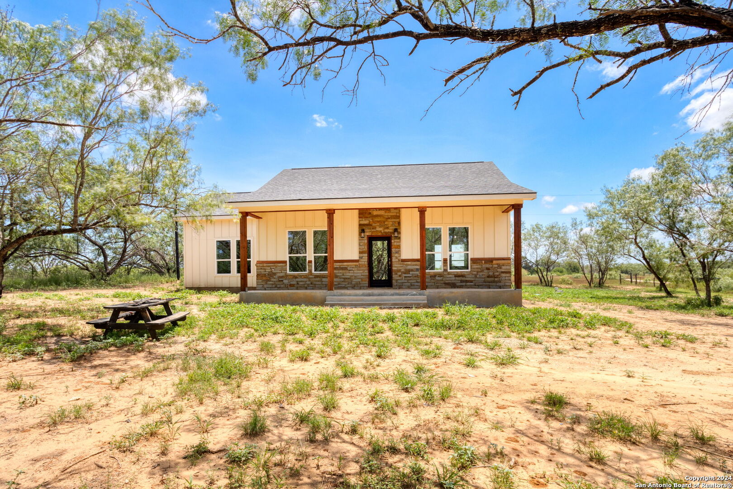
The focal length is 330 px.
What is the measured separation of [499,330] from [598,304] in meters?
7.72

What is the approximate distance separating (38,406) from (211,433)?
2119 millimetres

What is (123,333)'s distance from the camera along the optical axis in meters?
6.43

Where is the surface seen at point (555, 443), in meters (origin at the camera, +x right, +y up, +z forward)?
(1.55, -1.63, 2.72)

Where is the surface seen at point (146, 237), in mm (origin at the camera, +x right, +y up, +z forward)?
(-13252, 422, 19984)

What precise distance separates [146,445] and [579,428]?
3691 mm

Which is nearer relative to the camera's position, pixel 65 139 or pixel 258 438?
pixel 258 438

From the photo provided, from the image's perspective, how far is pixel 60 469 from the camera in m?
2.41

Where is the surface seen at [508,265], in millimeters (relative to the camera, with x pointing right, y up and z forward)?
(5064, -749, 11812)

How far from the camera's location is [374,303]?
1049 cm

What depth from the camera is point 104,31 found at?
666 centimetres

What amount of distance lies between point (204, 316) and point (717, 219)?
17.3 m

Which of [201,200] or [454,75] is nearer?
[454,75]

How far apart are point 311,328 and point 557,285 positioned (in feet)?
84.5

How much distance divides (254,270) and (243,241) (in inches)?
144

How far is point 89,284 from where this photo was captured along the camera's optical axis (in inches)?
639

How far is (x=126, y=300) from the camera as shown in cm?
1059

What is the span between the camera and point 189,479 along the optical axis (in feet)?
7.44

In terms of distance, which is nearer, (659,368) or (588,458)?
(588,458)

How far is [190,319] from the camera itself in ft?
25.2

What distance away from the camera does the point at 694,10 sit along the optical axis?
2301mm

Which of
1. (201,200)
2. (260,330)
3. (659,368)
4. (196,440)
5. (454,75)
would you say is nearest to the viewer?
(196,440)

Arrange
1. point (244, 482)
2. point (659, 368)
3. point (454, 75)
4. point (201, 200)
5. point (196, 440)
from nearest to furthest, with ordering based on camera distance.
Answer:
point (244, 482)
point (196, 440)
point (454, 75)
point (659, 368)
point (201, 200)
